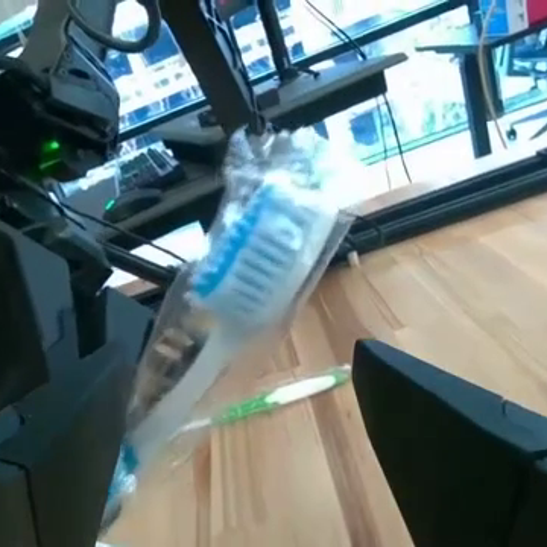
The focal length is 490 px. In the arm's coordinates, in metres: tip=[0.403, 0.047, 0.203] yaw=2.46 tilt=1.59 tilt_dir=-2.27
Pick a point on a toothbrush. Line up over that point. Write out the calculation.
Toothbrush: pixel (306, 388)
Going straight down, the gripper lands at: (249, 356)
Gap right in the image ≈ 0.007 m
Gap up in the image ≈ 0.262 m (measured parallel to the ground, though from here the point appears below the landing spot)
Image right, in the arm's axes = (cos(yaw), sin(yaw)) = (cos(2.46), sin(2.46)) = (-0.777, 0.630)
Image up, in the arm's axes = (-sin(yaw), cos(yaw)) = (-0.630, -0.777)
Move = gap right * image right + gap up * image up = 0.007 * (-0.777, 0.630) + 0.262 * (-0.630, -0.777) = (-0.170, -0.199) m
New position = tip + move = (0.403, 0.047) + (-0.170, -0.199) = (0.233, -0.152) m
Distance to move = sqrt((-0.170)^2 + (-0.199)^2) = 0.262 m
Lined up before the move (within 0.02 m)? 0.262 >= 0.02, so no
